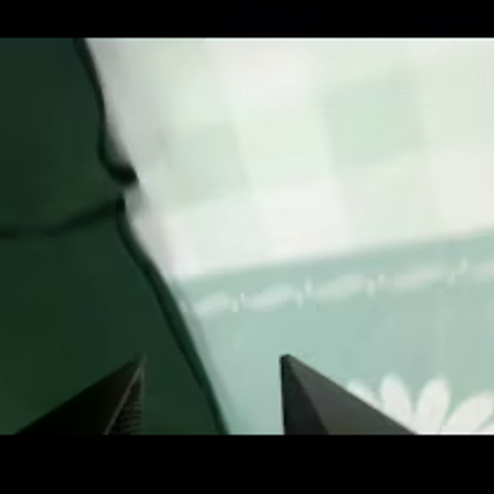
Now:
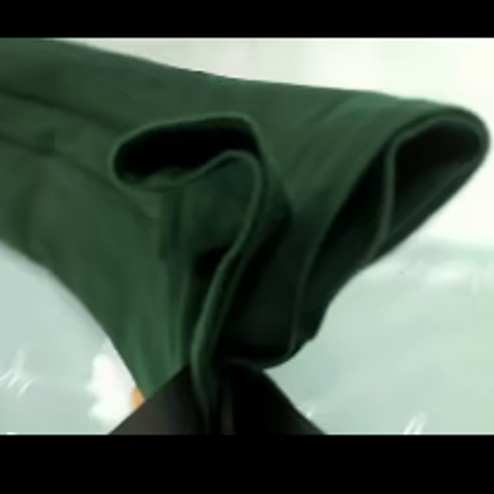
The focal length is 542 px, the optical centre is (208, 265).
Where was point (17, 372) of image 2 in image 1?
out of view
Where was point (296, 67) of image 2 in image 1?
out of view
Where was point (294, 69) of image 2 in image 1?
out of view
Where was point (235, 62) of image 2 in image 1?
out of view
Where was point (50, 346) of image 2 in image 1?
out of view
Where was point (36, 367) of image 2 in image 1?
out of view
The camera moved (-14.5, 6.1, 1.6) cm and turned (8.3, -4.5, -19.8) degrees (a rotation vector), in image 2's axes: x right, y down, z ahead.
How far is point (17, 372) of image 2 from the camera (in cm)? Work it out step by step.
Same point in image 1: out of view, so can't triangulate
Depth ~ 46.8 cm
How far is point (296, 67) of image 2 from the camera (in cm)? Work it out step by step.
Same point in image 1: out of view, so can't triangulate
Depth ~ 31.6 cm
